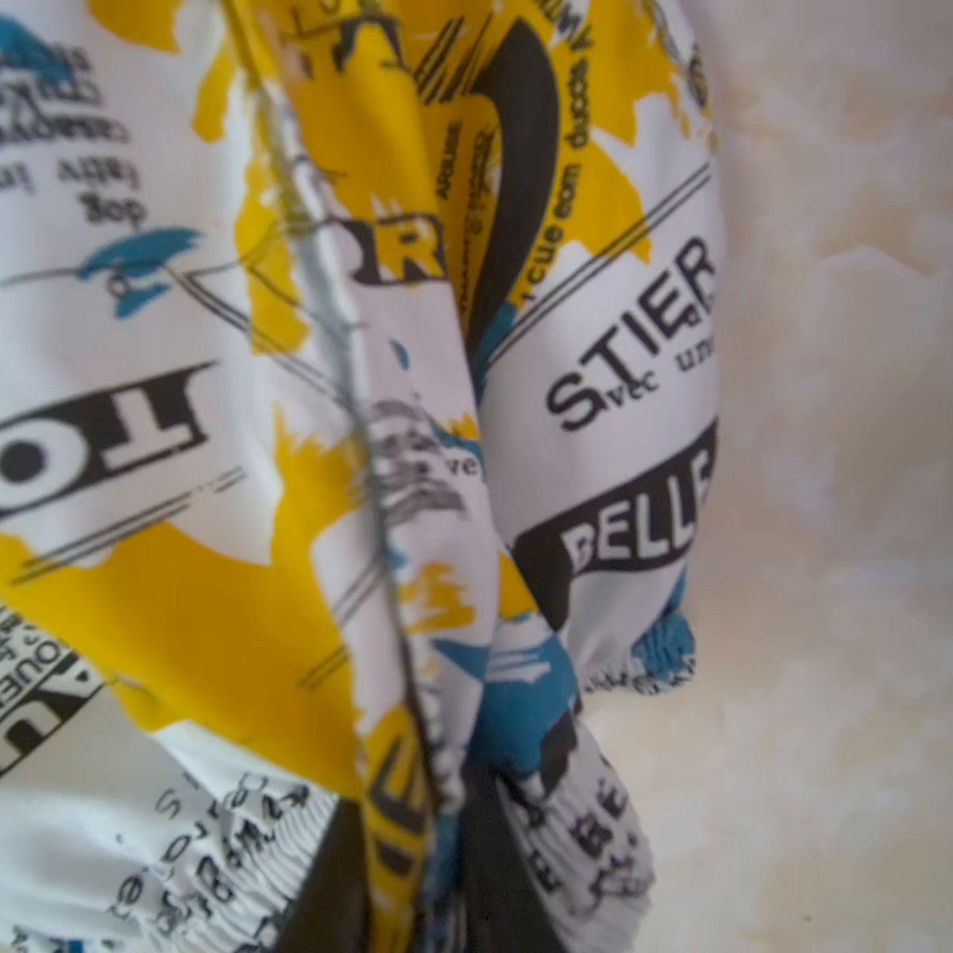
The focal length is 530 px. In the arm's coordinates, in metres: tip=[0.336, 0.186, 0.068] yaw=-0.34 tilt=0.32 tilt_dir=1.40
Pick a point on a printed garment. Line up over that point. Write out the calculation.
Printed garment: pixel (152, 292)
Going straight down, the gripper lands at: (408, 777)
Offset right in the image ≈ -0.029 m
Offset up in the image ≈ 0.075 m
Image right, in the arm's axes = (cos(yaw), sin(yaw)) = (cos(-0.34), sin(-0.34)) = (0.943, -0.333)
Image up, in the arm's axes = (-sin(yaw), cos(yaw)) = (0.333, 0.943)
Move = offset right × image right + offset up × image up = -0.029 × (0.943, -0.333) + 0.075 × (0.333, 0.943) = (-0.002, 0.080) m
Target = tip + move = (0.336, 0.186) + (-0.002, 0.080) = (0.334, 0.266) m
Length of the move = √((-0.002)² + 0.080²) = 0.080 m
Already lined up (within 0.02 m)? 0.080 ≥ 0.02, so no
